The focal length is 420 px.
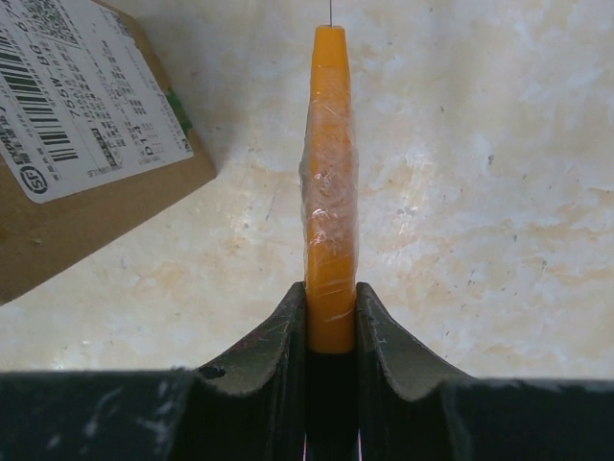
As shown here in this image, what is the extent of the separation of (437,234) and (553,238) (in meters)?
0.079

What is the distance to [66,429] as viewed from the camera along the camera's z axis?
0.105 ft

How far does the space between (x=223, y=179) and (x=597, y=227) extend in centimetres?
24.7

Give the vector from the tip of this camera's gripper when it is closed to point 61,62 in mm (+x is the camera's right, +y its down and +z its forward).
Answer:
(-94, -79, 1)

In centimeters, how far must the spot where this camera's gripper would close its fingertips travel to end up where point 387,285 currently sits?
13.6

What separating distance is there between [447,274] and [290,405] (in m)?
0.223

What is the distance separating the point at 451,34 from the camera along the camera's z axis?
23.0 centimetres

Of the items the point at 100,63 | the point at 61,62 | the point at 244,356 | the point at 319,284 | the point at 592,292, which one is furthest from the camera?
the point at 592,292

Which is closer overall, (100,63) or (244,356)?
(244,356)

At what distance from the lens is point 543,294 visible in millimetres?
275

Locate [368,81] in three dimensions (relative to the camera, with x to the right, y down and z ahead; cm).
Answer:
(3.6, -8.7, 23.9)

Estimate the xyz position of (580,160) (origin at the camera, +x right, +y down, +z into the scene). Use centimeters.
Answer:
(17.4, -4.4, 24.8)

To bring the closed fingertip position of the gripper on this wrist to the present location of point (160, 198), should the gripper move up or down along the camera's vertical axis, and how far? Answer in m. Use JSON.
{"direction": "up", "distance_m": 0.035}

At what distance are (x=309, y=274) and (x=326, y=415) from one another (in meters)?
0.040

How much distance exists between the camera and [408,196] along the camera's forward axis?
25.8cm

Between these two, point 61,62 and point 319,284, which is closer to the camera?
point 319,284

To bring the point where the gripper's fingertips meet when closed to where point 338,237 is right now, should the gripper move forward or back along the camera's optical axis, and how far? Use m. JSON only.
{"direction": "back", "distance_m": 0.028}

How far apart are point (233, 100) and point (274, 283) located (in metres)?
0.117

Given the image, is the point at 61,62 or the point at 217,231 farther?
the point at 217,231

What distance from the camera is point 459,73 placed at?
23.6 cm

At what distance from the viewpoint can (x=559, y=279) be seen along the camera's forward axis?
10.69 inches

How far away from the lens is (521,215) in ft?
0.850

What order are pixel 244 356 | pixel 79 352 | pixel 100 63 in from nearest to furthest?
pixel 244 356 < pixel 100 63 < pixel 79 352

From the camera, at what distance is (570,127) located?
0.794 feet

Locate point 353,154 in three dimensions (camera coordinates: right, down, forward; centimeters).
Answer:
(1.4, -2.3, 12.4)

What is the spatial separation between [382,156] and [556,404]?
0.230 metres

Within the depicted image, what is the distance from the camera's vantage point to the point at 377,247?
268mm
